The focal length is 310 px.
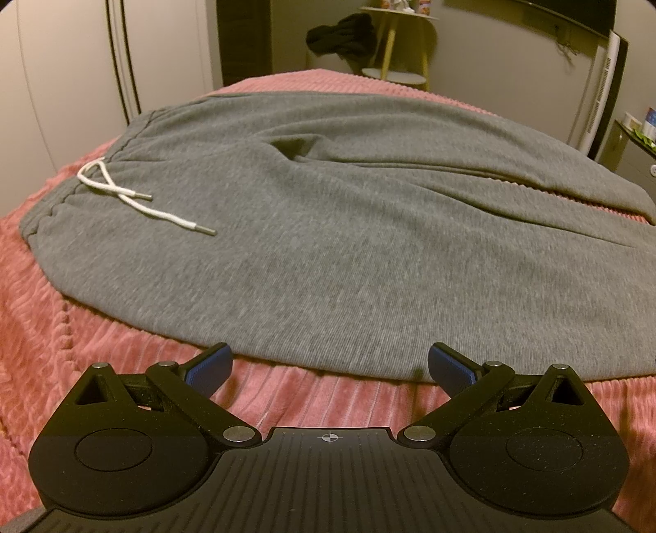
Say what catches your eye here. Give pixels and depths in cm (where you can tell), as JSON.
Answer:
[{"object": "white drawstring", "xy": [135, 201], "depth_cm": 25.8}, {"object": "pink ribbed bedspread", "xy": [102, 352], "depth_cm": 16.7}, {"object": "wardrobe wall", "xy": [61, 74]}]

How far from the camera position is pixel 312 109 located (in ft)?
1.178

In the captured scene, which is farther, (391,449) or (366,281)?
(366,281)

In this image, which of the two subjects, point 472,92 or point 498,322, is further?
point 472,92

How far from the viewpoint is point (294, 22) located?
181.0 cm

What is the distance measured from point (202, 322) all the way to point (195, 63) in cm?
145.2

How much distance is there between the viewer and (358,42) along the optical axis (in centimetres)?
148.3

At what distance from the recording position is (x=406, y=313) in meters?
0.176

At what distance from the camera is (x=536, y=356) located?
15.3cm

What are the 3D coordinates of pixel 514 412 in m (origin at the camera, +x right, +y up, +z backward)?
(0.046, -0.036, -0.059)

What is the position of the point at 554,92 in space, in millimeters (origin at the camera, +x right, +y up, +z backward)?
(1282, 993, -1160)

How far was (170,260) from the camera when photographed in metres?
0.205

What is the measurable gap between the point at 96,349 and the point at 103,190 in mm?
190

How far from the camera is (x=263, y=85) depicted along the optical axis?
56.7 cm

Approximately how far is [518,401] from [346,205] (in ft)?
0.612

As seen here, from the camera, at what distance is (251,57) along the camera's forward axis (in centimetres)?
210.9

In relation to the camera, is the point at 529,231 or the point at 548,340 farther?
the point at 529,231

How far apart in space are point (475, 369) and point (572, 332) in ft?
0.470
